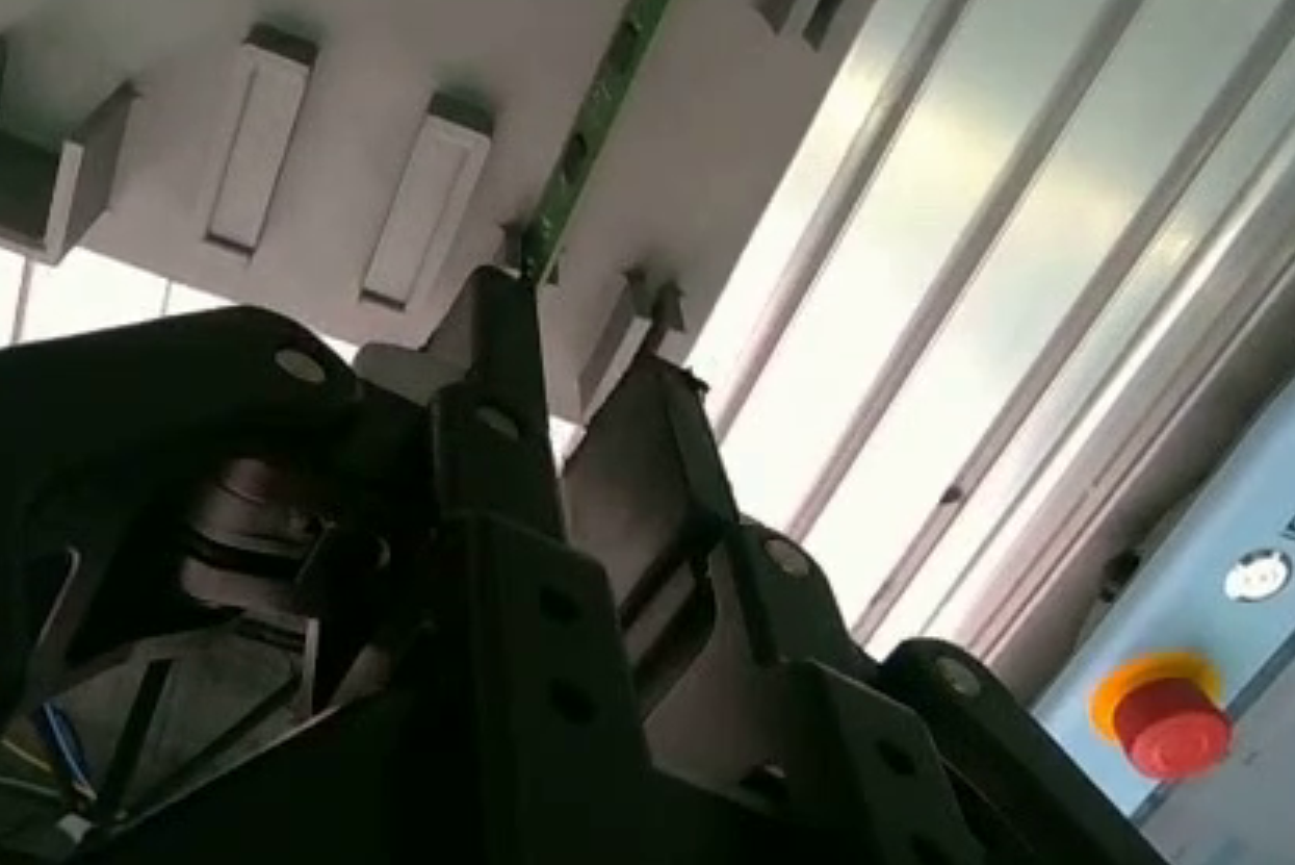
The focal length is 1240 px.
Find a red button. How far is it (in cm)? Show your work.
Location: (1171, 732)
Edges: (1122, 746), (1222, 712)
Apparent size = sqrt((1222 - 1122)**2 + (746 - 712)**2) = 106 px
Real size ~ 2.8 cm
Depth = focal length * real size / apparent size = 1240 * 2.8 / 106 = 32.8 cm
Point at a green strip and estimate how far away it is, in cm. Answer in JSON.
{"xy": [647, 7], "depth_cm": 29.0}
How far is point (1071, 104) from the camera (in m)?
0.312
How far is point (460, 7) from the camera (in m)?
0.297
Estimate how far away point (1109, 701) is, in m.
0.362
